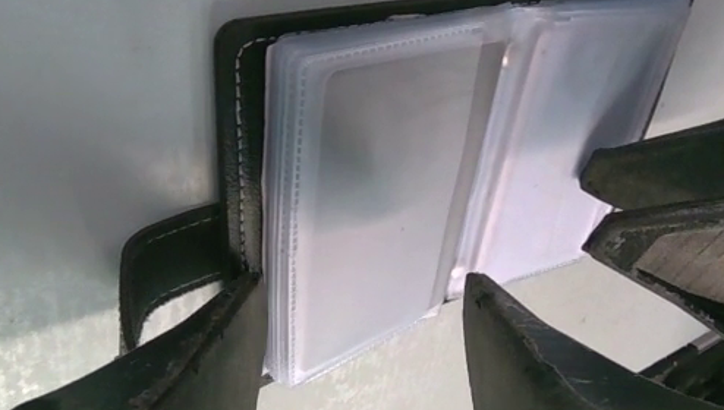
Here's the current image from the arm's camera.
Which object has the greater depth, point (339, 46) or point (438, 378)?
point (438, 378)

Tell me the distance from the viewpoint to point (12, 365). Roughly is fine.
132 mm

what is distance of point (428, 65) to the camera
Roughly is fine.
143 mm

